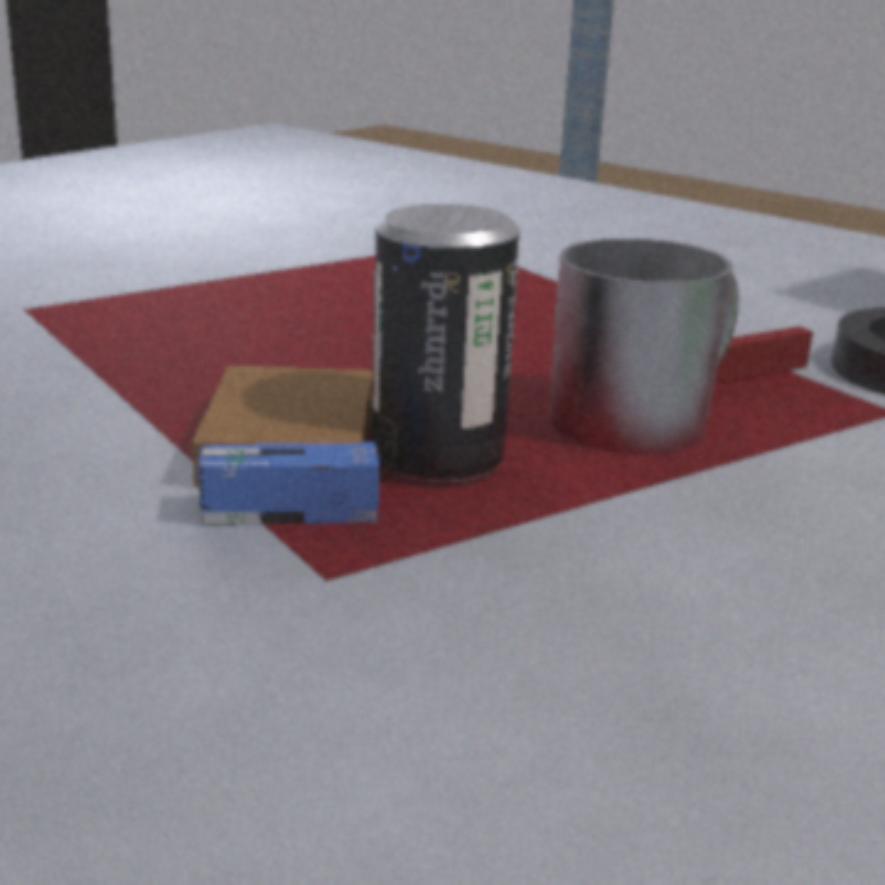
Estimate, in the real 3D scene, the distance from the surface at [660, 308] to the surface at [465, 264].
0.109 m
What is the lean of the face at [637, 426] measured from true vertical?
2°
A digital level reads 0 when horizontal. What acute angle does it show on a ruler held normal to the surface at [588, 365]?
1°
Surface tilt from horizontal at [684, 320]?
89°
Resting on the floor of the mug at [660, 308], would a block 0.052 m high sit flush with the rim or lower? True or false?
True
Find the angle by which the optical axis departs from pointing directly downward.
66°
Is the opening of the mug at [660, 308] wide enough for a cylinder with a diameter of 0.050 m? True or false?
True
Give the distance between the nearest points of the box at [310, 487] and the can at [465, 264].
0.021 m
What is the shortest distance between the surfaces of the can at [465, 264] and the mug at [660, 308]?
0.040 m
